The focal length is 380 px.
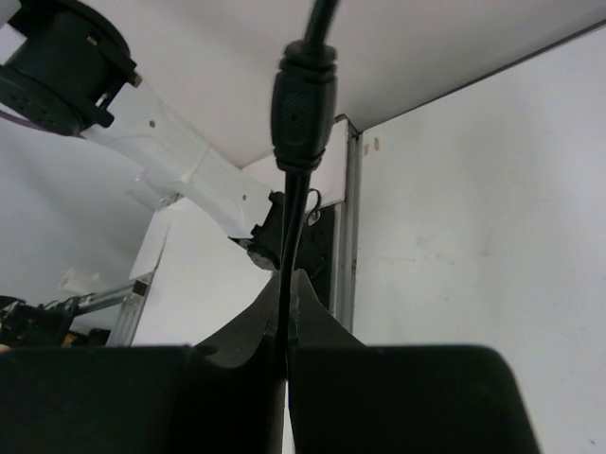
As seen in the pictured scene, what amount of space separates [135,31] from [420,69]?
1.534ft

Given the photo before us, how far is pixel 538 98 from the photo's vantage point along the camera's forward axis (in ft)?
1.498

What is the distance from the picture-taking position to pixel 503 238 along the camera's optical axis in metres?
0.395

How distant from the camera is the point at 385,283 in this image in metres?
0.458

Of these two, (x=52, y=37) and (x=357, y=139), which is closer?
(x=52, y=37)

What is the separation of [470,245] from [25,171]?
1.091m

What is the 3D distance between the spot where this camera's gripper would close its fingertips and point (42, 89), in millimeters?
264

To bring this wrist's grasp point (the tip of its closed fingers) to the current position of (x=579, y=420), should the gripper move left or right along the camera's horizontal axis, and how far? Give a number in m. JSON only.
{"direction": "right", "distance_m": 0.217}

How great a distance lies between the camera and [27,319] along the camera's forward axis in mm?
881

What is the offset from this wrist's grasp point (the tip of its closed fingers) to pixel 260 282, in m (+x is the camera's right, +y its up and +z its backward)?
(-0.065, -0.065, -0.449)

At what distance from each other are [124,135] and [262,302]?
280mm

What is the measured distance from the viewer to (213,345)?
2.99 inches

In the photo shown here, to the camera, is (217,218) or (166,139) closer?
(166,139)

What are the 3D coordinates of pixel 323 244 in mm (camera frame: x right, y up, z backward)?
(27, -22, -550)

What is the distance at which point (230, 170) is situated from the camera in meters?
0.397

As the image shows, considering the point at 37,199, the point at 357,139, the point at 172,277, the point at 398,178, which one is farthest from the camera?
the point at 37,199

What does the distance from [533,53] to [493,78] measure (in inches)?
4.40

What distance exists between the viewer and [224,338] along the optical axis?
0.270 ft

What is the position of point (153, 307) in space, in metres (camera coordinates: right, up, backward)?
(-0.309, -0.161, -0.764)

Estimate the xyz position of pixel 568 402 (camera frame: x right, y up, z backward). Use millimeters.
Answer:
(210, -138, -295)

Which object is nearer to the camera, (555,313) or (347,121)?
(555,313)

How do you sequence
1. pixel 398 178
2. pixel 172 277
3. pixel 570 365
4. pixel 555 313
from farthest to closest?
pixel 172 277, pixel 398 178, pixel 555 313, pixel 570 365

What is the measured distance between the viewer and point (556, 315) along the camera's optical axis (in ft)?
1.082

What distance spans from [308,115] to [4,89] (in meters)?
0.321

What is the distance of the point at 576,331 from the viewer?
316 mm

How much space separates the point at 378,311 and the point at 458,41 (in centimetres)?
43.8

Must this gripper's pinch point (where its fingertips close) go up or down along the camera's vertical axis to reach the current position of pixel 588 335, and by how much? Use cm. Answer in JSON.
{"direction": "down", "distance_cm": 6.9}
